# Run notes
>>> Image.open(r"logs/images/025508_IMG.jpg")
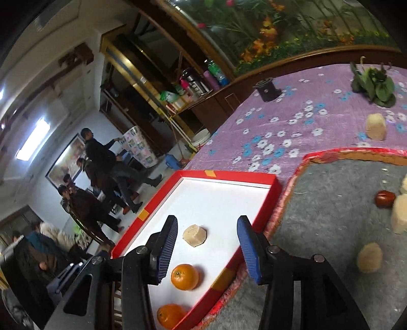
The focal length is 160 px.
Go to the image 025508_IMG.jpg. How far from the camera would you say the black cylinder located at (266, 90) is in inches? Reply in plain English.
The camera depth at the black cylinder located at (266, 90) is 15.4 inches.

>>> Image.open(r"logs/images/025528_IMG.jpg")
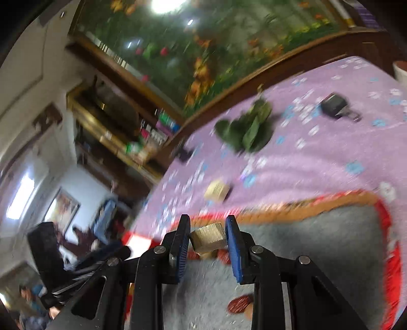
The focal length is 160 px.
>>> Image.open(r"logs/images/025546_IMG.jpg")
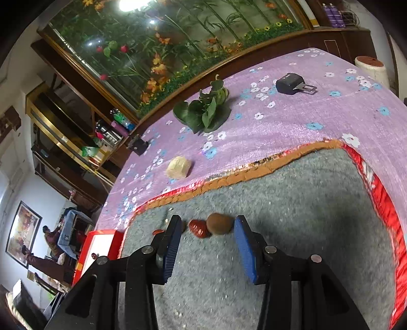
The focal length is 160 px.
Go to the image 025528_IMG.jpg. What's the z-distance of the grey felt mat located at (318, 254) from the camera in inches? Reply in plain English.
The grey felt mat located at (318, 254) is at a depth of 4.4 inches.

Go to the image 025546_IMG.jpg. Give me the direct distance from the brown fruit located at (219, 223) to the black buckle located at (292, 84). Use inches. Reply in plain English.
Straight-line distance, the brown fruit located at (219, 223) to the black buckle located at (292, 84): 11.0 inches.

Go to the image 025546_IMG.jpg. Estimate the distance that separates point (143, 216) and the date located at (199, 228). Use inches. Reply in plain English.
Going straight from point (143, 216) to the date located at (199, 228) covers 5.8 inches.

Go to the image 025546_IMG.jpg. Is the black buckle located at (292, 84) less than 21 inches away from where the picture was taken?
yes

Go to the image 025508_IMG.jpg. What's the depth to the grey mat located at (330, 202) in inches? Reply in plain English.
The distance between the lens and the grey mat located at (330, 202) is 5.0 inches.

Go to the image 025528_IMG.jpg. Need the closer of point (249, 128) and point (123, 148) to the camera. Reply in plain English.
Comparing point (249, 128) and point (123, 148), the smaller distance from the camera belongs to point (249, 128).

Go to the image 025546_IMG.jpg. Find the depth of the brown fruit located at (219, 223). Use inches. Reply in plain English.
The z-distance from the camera to the brown fruit located at (219, 223) is 6.0 inches.

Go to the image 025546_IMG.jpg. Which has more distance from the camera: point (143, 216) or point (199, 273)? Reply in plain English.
Between point (199, 273) and point (143, 216), the greater distance from the camera belongs to point (143, 216).

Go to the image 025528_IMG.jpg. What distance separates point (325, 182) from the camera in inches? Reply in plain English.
The distance between the camera and point (325, 182) comes out to 6.1 inches.

